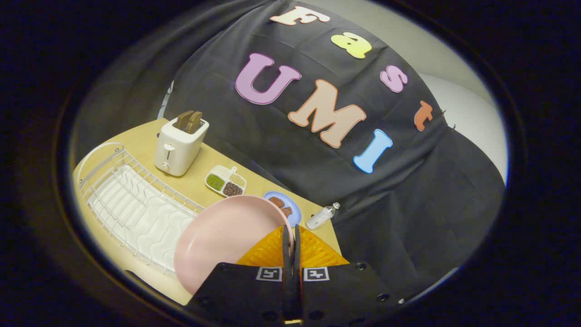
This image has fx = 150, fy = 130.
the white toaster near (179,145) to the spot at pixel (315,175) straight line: 74.9 centimeters.
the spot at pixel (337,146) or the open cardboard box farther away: Open cardboard box not found.
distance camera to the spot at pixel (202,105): 67.8 centimeters.
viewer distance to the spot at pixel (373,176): 89.2 centimeters.
